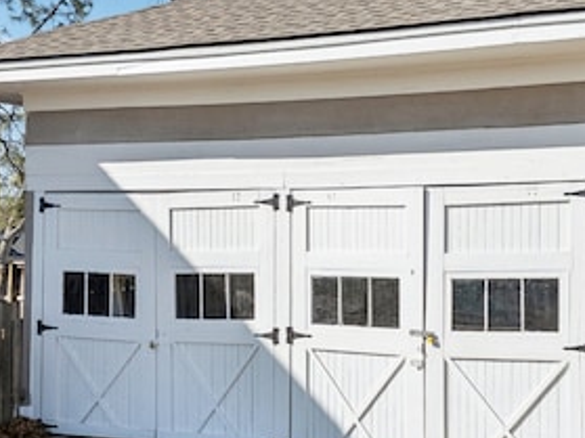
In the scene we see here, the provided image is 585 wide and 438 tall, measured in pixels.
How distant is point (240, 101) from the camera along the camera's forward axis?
814 centimetres

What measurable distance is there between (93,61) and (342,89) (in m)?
2.10

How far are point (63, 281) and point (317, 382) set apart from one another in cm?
271

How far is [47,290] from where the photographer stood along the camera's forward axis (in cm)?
900

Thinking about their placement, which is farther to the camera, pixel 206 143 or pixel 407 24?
pixel 206 143

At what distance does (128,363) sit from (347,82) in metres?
3.16

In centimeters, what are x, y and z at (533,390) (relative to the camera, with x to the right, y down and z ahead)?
(175, 125, 683)

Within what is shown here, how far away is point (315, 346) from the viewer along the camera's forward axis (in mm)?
7725

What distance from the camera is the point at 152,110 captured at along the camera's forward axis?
8559mm

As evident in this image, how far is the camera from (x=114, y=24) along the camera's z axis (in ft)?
30.5

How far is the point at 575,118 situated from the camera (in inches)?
269

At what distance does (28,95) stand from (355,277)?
12.0ft

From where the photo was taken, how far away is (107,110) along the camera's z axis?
28.7 feet

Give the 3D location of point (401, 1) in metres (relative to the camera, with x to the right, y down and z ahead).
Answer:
(0.88, -1.74, 7.76)

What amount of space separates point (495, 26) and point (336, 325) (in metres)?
2.64

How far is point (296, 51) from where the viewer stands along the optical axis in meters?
7.36

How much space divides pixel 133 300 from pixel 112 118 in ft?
5.35

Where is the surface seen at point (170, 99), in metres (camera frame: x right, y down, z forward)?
(-1.04, -1.02, 8.45)

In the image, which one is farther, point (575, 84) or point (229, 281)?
point (229, 281)

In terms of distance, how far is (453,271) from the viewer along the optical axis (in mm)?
7159
